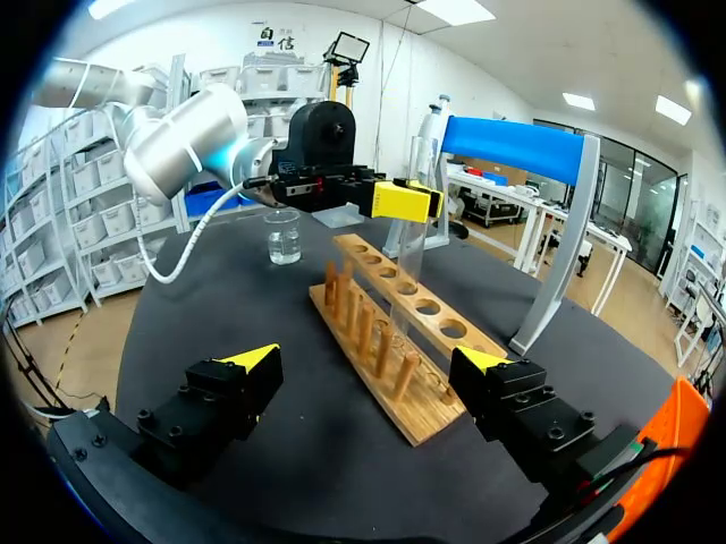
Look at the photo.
Estimate how far the point at <388, 163> lies from the point at <522, 339> in the physical scene. Tell me briefly.
About 273.7 cm, straight-line.

How far does the point at <424, 66> lie from the point of view of this shot? Tell me briefly.
About 224.4 cm from the camera.

The point at <439, 261> or the point at <319, 197>, which one's closer? Answer in a sentence.
That would be the point at <319, 197>.

